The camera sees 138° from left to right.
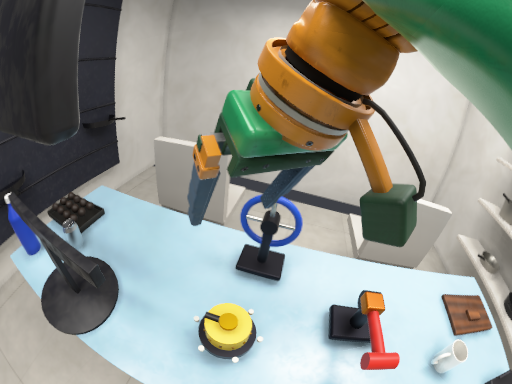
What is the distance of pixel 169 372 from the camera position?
0.299 meters

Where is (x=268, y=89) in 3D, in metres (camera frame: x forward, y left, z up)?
(0.095, -0.006, 0.050)

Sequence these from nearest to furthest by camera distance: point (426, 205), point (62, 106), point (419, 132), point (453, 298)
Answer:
point (62, 106) < point (453, 298) < point (426, 205) < point (419, 132)

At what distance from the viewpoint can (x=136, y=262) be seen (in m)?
0.530

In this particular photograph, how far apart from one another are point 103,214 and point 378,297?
0.914 m

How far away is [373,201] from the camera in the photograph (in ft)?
0.276

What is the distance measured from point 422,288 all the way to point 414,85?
7.467 feet

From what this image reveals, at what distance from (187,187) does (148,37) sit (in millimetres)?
2087

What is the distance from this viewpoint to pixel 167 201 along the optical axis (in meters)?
1.210

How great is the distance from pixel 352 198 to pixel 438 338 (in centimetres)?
233.3

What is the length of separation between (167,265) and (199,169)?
0.523 m

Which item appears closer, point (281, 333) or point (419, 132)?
point (281, 333)

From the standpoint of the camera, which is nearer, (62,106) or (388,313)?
(62,106)

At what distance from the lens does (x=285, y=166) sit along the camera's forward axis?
0.473 feet

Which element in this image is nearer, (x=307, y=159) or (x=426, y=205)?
(x=307, y=159)

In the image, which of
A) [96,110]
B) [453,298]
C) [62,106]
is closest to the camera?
[62,106]

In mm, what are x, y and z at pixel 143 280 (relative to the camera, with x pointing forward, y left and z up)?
(485, 304, -239)

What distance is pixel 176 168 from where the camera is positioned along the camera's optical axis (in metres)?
1.080

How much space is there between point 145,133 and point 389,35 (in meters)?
2.858

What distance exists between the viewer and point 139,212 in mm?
722

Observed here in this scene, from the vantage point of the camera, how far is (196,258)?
0.593 meters

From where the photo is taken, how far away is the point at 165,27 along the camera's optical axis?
1961mm

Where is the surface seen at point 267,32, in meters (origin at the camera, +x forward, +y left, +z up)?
(1.881, -0.127, 1.756)
